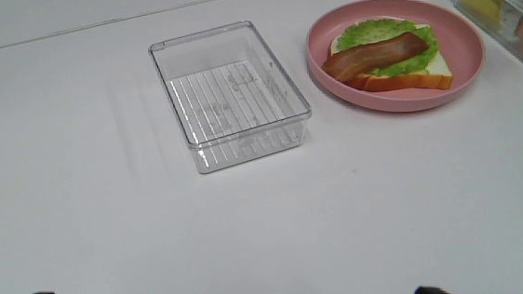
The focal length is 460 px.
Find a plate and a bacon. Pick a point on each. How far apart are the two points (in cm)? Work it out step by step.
Plate: pixel (461, 42), depth ≈ 57.3 cm
Bacon: pixel (355, 60), depth ≈ 53.9 cm
Offset in the image plane ≈ 14.3 cm
Depth offset = 57.3 - 53.9 = 3.4 cm
Straight-line distance = √(offset in the image plane² + depth offset²) = √(14.3² + 3.4²) = 14.7 cm
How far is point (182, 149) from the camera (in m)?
0.512
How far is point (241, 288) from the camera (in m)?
0.401
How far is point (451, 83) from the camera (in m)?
0.544
